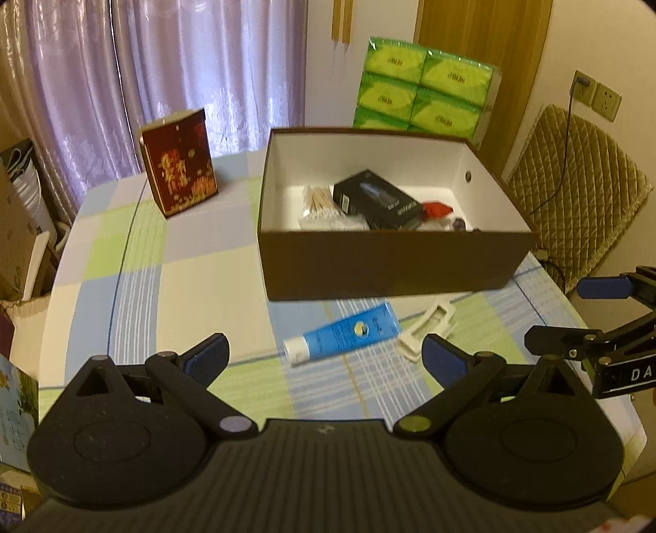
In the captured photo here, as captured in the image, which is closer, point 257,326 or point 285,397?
point 285,397

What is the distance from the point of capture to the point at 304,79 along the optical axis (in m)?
1.239

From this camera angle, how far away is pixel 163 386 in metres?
0.073

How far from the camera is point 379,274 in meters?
0.348

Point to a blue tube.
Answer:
(342, 334)

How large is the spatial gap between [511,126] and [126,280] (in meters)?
1.118

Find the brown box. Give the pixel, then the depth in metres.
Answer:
(386, 263), 0.332 metres

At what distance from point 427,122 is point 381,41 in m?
0.198

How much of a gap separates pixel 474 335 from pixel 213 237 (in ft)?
1.302

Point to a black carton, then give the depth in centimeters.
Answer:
[375, 199], 44.8 centimeters

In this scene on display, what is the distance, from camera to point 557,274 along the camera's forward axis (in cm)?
74.2

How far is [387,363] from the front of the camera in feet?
1.087

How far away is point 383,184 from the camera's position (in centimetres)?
47.6

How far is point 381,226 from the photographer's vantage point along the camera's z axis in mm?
432

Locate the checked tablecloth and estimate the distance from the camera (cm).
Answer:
(123, 254), 40.6 cm

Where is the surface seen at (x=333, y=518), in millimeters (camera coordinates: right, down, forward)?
(1, 41, 36)

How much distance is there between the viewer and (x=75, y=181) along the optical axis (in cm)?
110.6

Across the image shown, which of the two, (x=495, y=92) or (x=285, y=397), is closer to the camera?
(x=285, y=397)

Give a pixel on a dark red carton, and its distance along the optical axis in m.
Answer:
[178, 162], 0.402 m

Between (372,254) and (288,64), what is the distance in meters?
1.244

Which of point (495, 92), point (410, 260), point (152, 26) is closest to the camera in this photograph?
point (410, 260)

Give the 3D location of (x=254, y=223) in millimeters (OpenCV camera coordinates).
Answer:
(-112, -61, 468)
